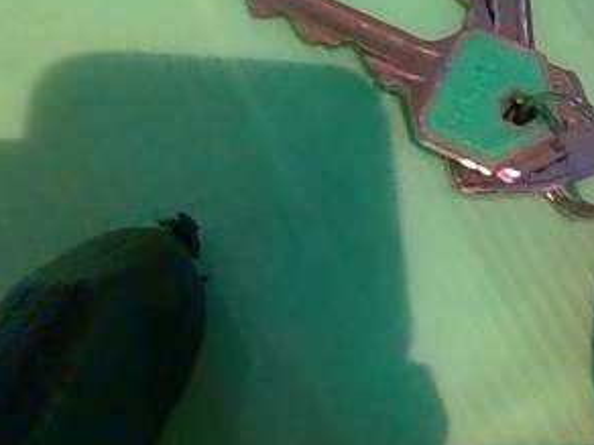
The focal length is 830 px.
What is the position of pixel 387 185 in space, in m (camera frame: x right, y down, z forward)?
(0.013, -0.005, 0.121)

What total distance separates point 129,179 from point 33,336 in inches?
1.79

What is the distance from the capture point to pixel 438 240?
0.119m

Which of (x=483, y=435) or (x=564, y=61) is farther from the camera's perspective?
(x=564, y=61)

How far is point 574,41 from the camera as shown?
5.36 inches

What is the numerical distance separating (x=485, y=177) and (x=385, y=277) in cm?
2.2

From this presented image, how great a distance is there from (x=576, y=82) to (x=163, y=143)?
0.219 ft

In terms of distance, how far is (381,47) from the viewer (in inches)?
5.01

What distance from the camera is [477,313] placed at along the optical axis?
0.115 metres

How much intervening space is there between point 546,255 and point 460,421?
0.028 m

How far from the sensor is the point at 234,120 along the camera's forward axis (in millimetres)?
122

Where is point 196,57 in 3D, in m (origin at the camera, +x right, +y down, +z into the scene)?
(-0.015, -0.025, 0.125)

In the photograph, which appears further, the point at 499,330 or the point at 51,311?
the point at 499,330

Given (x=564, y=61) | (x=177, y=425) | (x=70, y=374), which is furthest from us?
(x=564, y=61)

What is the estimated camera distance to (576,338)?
0.380 feet

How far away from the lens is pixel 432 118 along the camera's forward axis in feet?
0.402

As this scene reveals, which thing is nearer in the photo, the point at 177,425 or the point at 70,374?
the point at 70,374

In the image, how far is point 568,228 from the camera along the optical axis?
0.401 feet

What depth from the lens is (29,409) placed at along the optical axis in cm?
6.9

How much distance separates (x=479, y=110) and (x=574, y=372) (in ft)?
0.136

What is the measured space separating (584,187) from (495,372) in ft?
0.111

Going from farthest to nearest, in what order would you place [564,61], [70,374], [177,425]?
1. [564,61]
2. [177,425]
3. [70,374]

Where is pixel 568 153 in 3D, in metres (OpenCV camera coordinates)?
(0.042, -0.011, 0.124)
